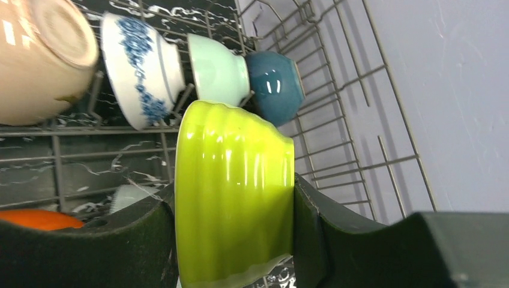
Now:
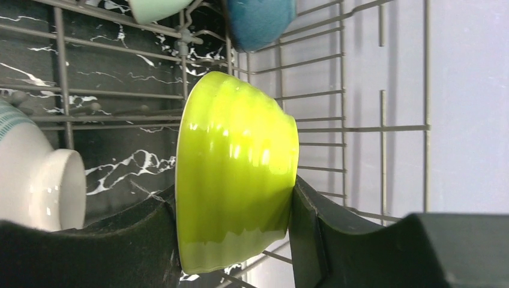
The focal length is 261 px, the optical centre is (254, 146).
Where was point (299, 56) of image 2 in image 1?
[314, 122]
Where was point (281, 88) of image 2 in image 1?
[305, 147]
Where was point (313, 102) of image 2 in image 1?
[332, 153]
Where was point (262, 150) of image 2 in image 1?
moved
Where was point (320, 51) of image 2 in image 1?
[328, 116]
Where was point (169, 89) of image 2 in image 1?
hidden
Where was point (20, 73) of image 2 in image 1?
[144, 175]
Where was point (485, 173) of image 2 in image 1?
[472, 181]
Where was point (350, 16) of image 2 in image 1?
[342, 89]
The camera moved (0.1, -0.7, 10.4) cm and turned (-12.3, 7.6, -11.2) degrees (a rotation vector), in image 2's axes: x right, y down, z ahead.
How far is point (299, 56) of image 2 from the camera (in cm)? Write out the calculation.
Same point in image 1: (314, 122)
Lens distortion: small
Without the rotation = (314, 122) rotated by (12.3, -7.6, 11.2) degrees = (289, 74)
Shift in y = 74 − 56 = 18 px
Pixels from centre = 74 − 146 = -72 px
Depth = (focal length × move down − pixels from centre × move ahead) ÷ shift = (261 × (-0.7) − (-72) × 10.4) ÷ 18 = (-182.7 − (-748.8)) ÷ 18 = 566.1 ÷ 18 = 31.5 cm
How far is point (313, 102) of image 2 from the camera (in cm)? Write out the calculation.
Same point in image 1: (332, 153)
Lens distortion: small
Without the rotation = (332, 153) rotated by (12.3, -7.6, 11.2) degrees = (299, 109)
Shift in x = 299 − 313 = -14 px
Pixels from centre = 299 − 254 = 45 px
Depth = (focal length × move right − pixels from centre × move ahead) ÷ shift = (261 × 0.1 − 45 × 10.4) ÷ (-14) = (26.1 − 468) ÷ (-14) = -441.9 ÷ (-14) = 31.6 cm
